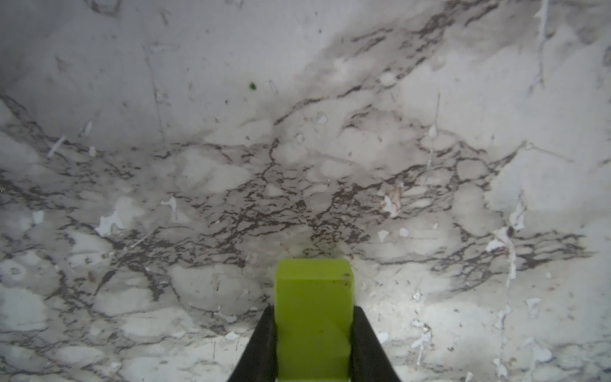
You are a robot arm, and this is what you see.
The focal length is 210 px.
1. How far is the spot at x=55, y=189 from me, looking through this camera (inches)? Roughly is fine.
That's 4 inches.
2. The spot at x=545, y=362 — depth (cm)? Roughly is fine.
11 centimeters.
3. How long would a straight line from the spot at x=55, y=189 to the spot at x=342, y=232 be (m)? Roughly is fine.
Close to 0.12 meters.
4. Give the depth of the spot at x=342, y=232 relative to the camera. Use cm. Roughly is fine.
9 centimeters.
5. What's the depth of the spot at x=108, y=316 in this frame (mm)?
100 millimeters or so.
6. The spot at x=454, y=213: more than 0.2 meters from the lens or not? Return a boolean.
false
